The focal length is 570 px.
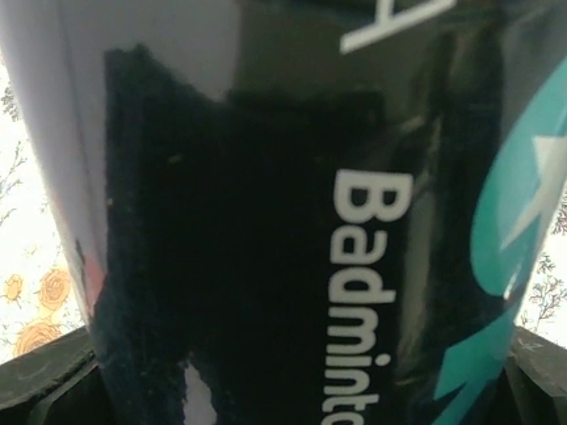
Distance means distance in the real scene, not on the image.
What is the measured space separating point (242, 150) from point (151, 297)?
24 mm

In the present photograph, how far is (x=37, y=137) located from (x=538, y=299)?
0.855 ft

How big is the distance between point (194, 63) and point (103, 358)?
0.05m

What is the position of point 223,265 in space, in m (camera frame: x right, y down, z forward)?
(-0.006, 0.006, 0.060)

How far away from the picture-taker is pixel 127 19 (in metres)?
0.05

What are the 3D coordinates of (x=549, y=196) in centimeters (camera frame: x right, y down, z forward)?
(3.1, -0.2, 6.4)

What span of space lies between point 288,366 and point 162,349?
0.053 feet

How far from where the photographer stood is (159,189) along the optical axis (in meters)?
0.06

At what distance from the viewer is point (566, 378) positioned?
0.08 metres

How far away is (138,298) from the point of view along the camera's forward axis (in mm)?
68

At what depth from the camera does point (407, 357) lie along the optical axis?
0.07 metres

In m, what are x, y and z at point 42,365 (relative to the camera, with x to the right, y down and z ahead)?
(-0.038, 0.024, 0.091)

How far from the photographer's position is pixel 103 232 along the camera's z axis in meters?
0.07

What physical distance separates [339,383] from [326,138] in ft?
0.10

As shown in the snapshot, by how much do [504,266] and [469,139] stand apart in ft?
0.07

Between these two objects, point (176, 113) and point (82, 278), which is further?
point (82, 278)

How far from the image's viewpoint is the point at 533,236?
6.7 cm

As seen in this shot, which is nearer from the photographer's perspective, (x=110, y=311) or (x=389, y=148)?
(x=389, y=148)

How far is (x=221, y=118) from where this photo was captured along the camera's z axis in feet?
0.17

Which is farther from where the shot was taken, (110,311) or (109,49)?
(110,311)

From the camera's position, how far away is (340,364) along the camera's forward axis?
0.07 meters
